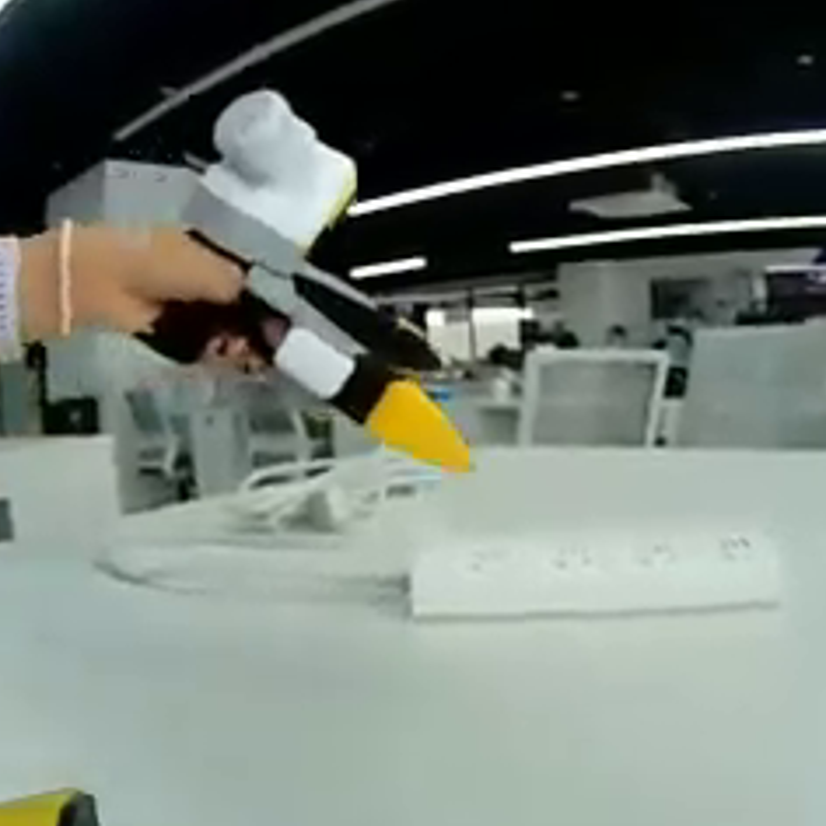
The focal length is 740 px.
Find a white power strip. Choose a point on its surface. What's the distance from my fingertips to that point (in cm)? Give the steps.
Where the fingertips would meet: pixel (582, 788), depth ~ 12.8 cm
White power strip: pixel (645, 572), depth ~ 39.1 cm
Ahead = object depth - fingertip depth = 39.1 - 12.8 = 26.3 cm
Right of the fingertips ~ 5.6 cm
Down from the fingertips ~ -0.9 cm
Straight-line distance = sqrt(ahead**2 + right**2 + down**2) = sqrt(26.3**2 + 5.6**2 + (-0.9)**2) = 26.9 cm
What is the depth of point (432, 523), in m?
0.67
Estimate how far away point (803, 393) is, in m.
1.20
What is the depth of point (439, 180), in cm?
468.2
